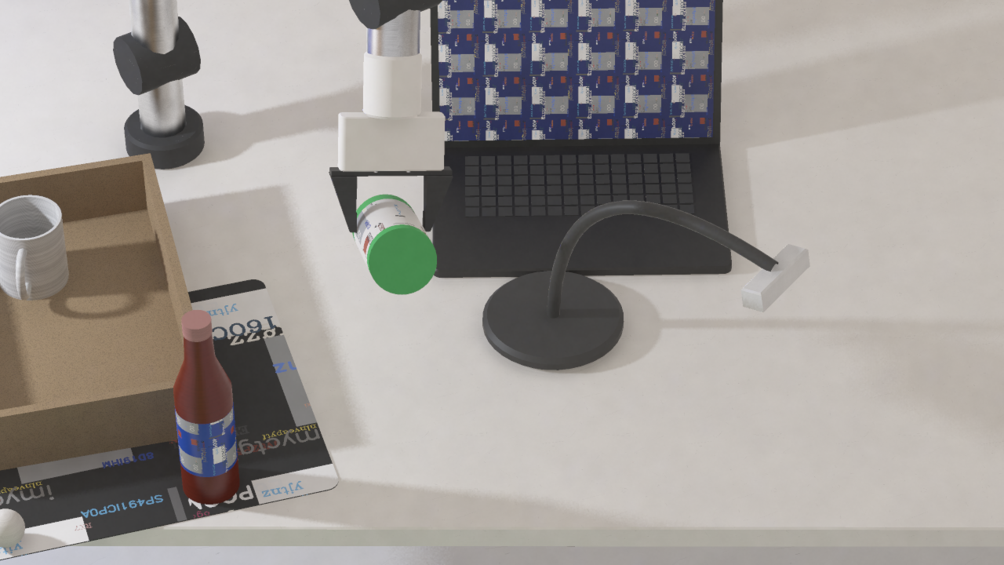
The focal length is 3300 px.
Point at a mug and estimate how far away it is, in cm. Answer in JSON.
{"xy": [32, 248], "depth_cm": 364.9}
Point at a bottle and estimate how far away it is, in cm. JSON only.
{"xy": [394, 245], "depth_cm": 332.1}
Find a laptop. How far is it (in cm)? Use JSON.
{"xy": [578, 134], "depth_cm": 388.2}
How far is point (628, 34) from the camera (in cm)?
382.8
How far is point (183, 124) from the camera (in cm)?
388.0
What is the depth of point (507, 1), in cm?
380.9
